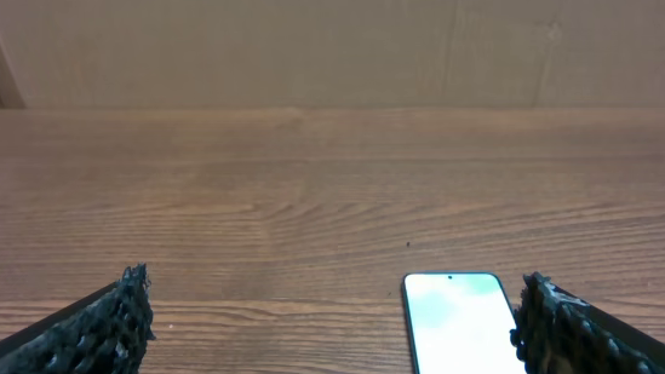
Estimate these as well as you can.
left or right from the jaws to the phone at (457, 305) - right
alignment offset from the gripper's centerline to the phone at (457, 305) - 0.09 m right, then 0.15 m down
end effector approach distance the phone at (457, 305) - 0.14 m
